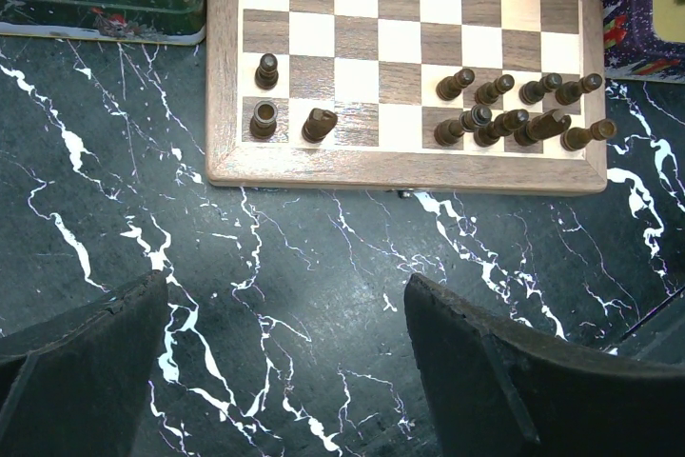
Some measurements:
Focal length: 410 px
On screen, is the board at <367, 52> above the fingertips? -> yes
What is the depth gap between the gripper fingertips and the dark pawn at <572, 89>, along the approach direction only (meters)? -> approximately 0.174 meters
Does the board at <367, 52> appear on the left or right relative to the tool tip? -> right
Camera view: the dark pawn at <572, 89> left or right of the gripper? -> right
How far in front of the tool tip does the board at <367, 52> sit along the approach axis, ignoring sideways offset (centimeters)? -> approximately 19.0 centimeters
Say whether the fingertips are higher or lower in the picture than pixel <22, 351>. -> higher
